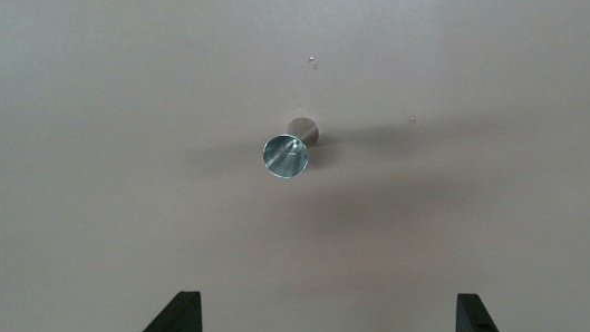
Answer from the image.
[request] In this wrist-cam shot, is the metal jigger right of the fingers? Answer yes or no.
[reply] No.
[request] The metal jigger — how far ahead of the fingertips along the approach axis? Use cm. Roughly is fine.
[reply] About 30 cm.
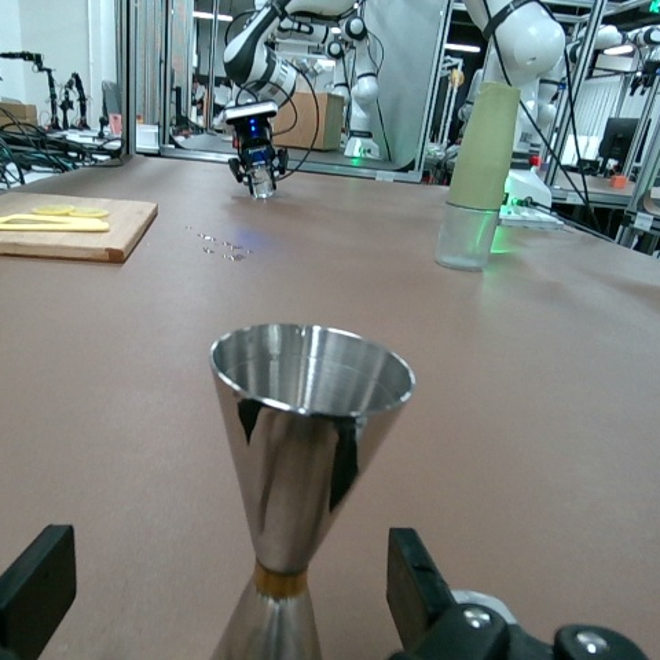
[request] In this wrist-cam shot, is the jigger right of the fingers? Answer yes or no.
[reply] Yes.
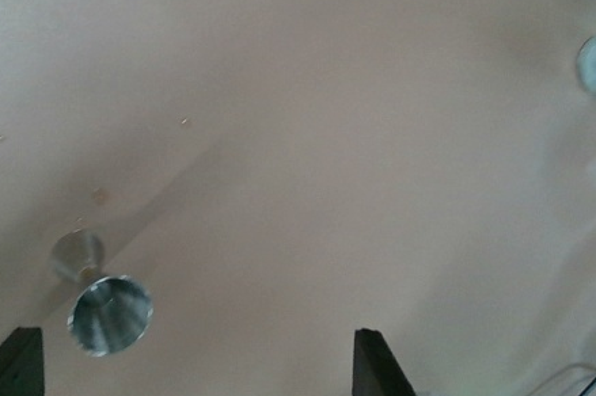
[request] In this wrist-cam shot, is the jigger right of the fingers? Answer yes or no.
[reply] No.
